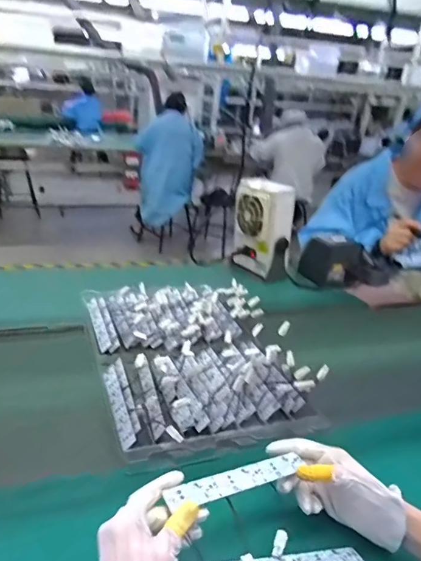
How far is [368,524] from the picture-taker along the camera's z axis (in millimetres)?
458

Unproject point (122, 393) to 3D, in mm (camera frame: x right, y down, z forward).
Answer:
(-138, 177, 657)

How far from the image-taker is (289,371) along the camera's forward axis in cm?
70.6

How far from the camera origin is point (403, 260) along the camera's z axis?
4.823 feet

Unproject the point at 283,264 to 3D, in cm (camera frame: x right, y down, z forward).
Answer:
(19.6, -3.8, 120.7)

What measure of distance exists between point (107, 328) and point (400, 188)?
42.81 inches

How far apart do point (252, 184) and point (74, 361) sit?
71.1cm

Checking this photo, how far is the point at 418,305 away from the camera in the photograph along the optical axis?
113.2 centimetres

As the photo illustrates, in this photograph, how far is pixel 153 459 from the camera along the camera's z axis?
548mm

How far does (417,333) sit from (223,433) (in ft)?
2.367

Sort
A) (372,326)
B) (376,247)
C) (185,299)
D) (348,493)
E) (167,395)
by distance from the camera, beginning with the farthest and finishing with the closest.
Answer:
(376,247), (372,326), (185,299), (167,395), (348,493)

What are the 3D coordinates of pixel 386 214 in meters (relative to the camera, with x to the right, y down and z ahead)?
(0.575, -0.210, 1.487)

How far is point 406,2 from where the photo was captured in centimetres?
83.3

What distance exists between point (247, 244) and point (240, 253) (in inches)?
1.64

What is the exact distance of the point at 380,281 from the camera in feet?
4.150

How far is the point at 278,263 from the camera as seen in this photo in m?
1.205

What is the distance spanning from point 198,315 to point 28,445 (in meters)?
0.403

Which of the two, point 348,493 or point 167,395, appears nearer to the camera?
point 348,493

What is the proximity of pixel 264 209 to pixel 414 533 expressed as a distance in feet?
2.704

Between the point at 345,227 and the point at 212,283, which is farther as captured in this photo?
the point at 345,227

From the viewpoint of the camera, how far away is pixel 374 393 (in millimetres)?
1111

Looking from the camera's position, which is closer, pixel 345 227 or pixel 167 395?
pixel 167 395

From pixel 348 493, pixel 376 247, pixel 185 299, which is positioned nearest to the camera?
pixel 348 493
